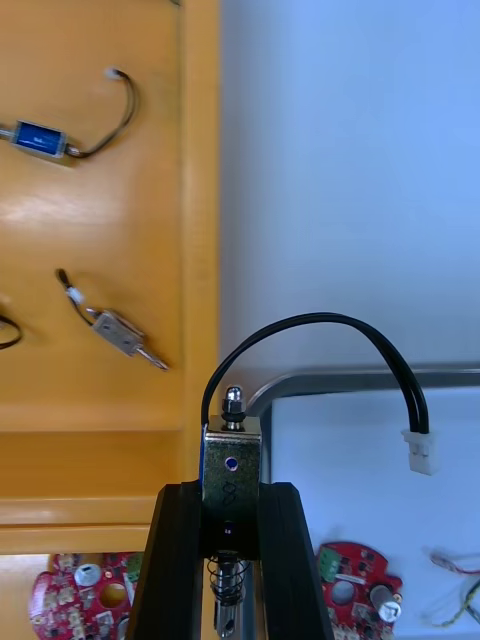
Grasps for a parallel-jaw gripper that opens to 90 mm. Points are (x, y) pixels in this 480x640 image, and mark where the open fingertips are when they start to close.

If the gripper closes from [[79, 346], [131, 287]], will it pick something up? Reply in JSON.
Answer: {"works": true}

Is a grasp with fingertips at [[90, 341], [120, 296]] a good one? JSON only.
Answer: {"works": true}

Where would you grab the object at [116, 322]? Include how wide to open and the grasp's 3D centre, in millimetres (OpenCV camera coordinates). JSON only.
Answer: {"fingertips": [[100, 363], [136, 292]], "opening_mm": 52, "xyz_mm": [-71, 11, 250]}

